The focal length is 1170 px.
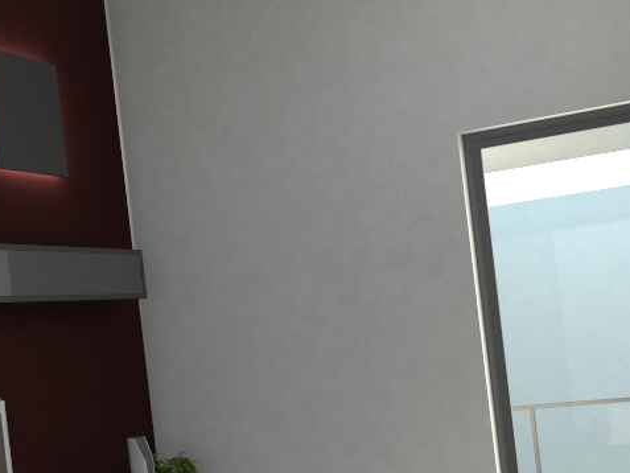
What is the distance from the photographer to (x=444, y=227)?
6904 mm

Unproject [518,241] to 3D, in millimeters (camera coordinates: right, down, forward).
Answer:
(1170, 32, 6842)

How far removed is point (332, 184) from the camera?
718 cm

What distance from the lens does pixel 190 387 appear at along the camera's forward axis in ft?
24.6

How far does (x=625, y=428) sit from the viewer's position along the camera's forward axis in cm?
657

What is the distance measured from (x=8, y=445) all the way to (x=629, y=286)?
348 cm

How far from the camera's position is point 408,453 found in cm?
693

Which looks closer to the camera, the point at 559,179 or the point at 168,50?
the point at 559,179

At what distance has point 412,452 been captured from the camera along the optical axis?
6.92 meters

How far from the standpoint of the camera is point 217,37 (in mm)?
7516

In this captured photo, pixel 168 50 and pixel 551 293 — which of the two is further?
pixel 168 50

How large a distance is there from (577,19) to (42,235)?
3.26 metres

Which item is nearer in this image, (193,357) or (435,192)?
(435,192)

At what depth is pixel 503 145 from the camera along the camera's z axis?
22.6 feet

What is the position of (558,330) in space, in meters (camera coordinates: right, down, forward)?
(1.38, 0.54, 6.73)

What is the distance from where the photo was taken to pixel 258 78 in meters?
7.40

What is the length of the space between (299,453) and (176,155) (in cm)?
207

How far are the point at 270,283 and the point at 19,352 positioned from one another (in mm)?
1673

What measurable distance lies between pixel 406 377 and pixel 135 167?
2282 millimetres

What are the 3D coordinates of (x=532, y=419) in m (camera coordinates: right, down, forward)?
(1.26, 1.06, 6.76)

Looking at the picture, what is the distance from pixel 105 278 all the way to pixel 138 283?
37 cm
